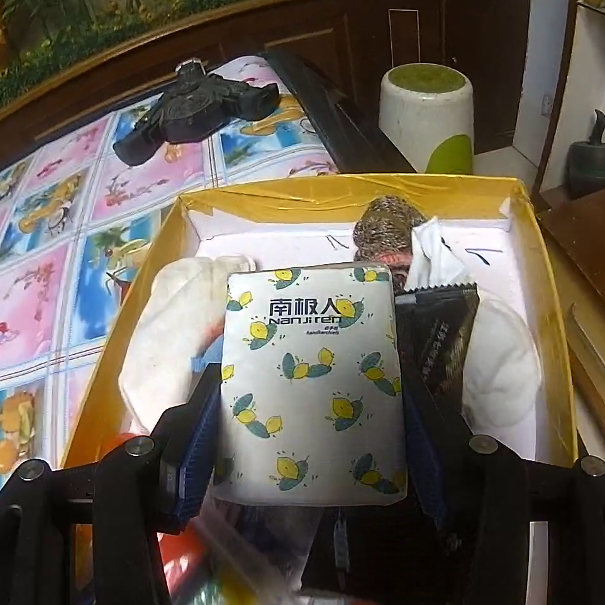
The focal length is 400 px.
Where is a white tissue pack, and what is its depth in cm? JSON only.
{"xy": [312, 430], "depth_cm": 9.8}
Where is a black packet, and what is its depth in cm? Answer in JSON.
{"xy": [435, 319], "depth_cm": 14.7}
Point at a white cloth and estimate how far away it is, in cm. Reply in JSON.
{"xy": [180, 322], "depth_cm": 22.3}
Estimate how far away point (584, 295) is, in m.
0.742
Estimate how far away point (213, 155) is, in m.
0.402
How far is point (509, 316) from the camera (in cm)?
18.9
